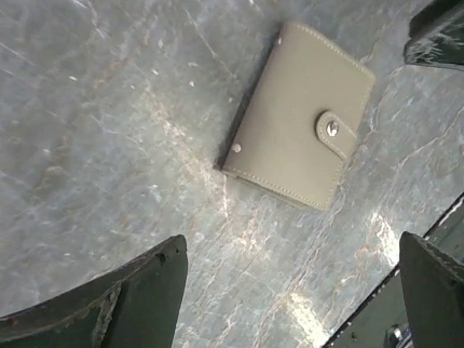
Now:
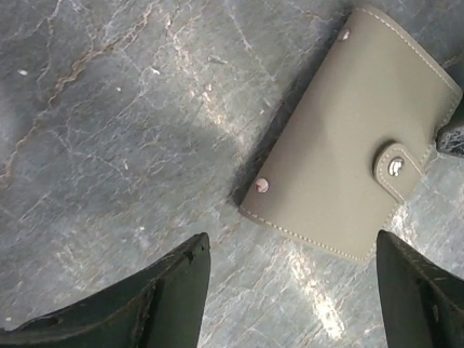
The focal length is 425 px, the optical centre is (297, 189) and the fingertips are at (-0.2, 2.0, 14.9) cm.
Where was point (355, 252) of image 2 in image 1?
[315, 199]
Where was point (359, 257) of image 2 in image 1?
[322, 207]
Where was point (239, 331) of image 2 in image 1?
[236, 274]
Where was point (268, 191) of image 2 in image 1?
[242, 152]
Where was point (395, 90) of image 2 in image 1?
[322, 74]
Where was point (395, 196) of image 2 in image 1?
[337, 153]
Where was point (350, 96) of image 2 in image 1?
[289, 80]
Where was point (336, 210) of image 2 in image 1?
[294, 163]
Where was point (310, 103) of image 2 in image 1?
[263, 87]
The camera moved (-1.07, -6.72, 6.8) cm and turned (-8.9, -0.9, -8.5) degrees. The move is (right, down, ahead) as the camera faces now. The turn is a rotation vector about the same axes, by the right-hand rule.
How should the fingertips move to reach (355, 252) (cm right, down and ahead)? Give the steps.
Same point in image 1: (315, 199)
Lens distortion: small
Without the rotation = (315, 199) rotated by (8.9, 0.9, 8.5) degrees = (325, 136)
Shift in y = 136 - 252 = -116 px
Pixels from centre = 136 - 189 = -53 px
Depth = (focal length * move down - pixels from centre * move ahead) / shift = (425 * (-6.72) - (-53) * 6.8) / (-116) = (-2856 - (-360.4)) / (-116) = -2495.6 / (-116) = 21.5 cm
Right of the camera = (x - centre x) * depth / focal length = (355 - 297) * 21.5 / 425 = 2.9 cm
Down from the camera = (y - centre y) * depth / focal length = (252 - 189) * 21.5 / 425 = 3.2 cm
From the fingertips = (right, down, depth) - fingertips = (2.9, 3.2, 21.5) - (-0.2, 2.0, 14.9) = (3.1, 1.2, 6.6) cm
If I closed now, would that point be between the fingertips? no
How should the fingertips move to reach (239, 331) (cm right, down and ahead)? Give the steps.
Same point in image 1: (236, 274)
Lens distortion: small
Without the rotation = (236, 274) rotated by (8.9, 0.9, 8.5) degrees = (237, 198)
Shift in y = 198 - 331 = -133 px
Pixels from centre = 198 - 189 = 9 px
Depth = (focal length * move down - pixels from centre * move ahead) / shift = (425 * (-6.72) - 9 * 6.8) / (-133) = (-2856 - 61.2) / (-133) = -2917.2 / (-133) = 21.9 cm
Right of the camera = (x - centre x) * depth / focal length = (239 - 297) * 21.9 / 425 = -3.0 cm
Down from the camera = (y - centre y) * depth / focal length = (331 - 189) * 21.9 / 425 = 7.3 cm
From the fingertips = (right, down, depth) - fingertips = (-3.0, 7.3, 21.9) - (-0.2, 2.0, 14.9) = (-2.8, 5.3, 7.0) cm
If I closed now, would that point be between the fingertips? no
